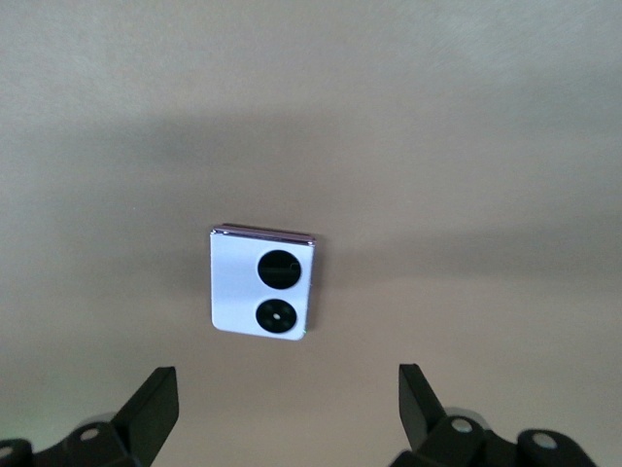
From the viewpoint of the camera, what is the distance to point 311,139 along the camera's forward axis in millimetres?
242

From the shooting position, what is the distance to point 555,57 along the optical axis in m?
0.212

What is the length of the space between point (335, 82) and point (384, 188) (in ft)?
0.242

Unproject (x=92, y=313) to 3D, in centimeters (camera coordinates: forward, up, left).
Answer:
(31.4, -6.6, 18.6)

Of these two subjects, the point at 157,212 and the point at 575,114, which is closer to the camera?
the point at 575,114

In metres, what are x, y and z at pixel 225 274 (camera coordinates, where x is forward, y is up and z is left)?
(0.267, -0.028, 0.062)

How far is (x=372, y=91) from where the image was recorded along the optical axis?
8.96 inches

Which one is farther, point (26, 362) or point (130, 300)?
point (26, 362)

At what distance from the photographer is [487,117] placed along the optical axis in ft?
0.745

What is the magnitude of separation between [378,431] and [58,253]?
1.018 feet

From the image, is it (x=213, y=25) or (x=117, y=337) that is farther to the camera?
(x=117, y=337)

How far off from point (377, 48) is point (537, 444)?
20.5 cm

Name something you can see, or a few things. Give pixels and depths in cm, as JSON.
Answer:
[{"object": "phone", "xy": [262, 282], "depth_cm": 26.7}]

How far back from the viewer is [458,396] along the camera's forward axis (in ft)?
1.030

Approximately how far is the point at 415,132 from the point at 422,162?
0.78 inches

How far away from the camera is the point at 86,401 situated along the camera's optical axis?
35.8cm

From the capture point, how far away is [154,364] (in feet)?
1.087

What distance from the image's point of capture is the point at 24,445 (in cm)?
9.8
